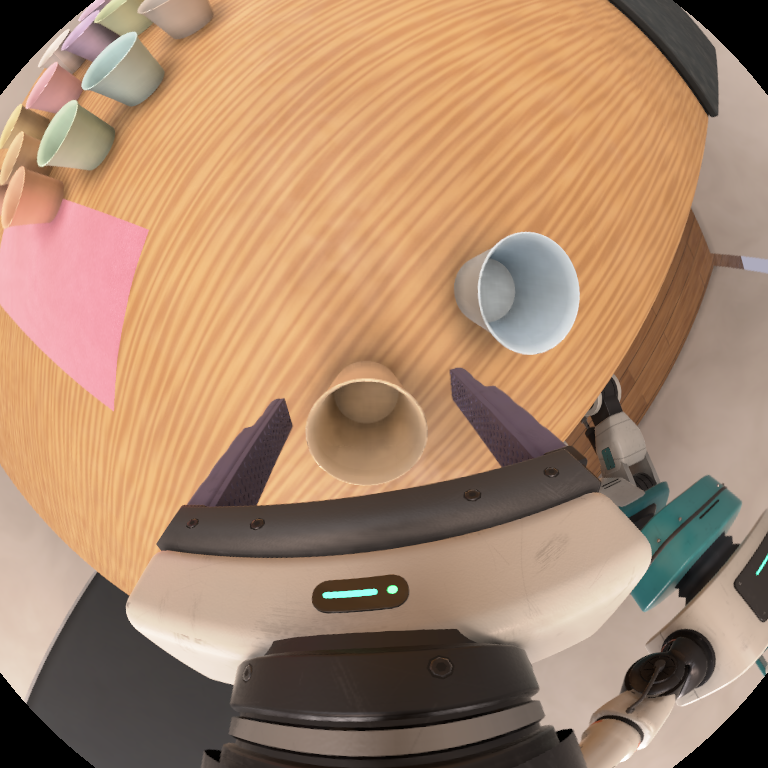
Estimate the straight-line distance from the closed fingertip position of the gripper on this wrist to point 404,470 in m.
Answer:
0.060

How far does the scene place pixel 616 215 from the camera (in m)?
0.228

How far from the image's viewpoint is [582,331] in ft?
0.899

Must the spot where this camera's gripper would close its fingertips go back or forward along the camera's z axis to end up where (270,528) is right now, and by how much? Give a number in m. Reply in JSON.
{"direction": "back", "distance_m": 0.141}

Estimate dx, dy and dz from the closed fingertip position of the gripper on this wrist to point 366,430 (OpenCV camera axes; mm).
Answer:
(-6, 34, 69)

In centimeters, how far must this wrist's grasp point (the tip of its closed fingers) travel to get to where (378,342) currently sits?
7.7

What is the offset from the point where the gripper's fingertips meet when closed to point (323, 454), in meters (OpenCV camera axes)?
(-0.035, 0.043, 0.004)

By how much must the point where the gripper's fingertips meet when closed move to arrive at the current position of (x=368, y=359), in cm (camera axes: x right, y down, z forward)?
(-0.4, -3.4, 6.3)

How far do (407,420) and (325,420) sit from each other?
69 millimetres

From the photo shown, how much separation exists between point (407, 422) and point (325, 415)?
0.227 ft

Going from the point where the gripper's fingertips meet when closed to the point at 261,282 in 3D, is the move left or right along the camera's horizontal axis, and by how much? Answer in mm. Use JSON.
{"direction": "left", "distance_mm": 103}

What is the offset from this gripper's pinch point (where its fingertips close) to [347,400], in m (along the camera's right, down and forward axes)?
(-0.025, 0.005, 0.072)

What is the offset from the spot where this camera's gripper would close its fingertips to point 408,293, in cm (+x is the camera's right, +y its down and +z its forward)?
(3.3, -9.3, 4.6)

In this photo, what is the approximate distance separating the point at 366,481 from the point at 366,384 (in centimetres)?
9.7

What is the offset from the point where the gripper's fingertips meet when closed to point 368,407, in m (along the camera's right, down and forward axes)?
(-0.004, 0.012, 0.076)

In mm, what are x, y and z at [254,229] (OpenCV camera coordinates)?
(-120, -143, 223)

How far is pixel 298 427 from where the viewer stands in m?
0.290

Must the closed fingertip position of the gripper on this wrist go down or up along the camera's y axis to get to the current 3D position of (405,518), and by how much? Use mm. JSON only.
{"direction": "down", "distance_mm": 22}

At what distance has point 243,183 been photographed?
20.6 cm

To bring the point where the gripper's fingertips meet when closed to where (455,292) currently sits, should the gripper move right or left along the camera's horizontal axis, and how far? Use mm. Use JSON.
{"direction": "right", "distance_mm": 75}
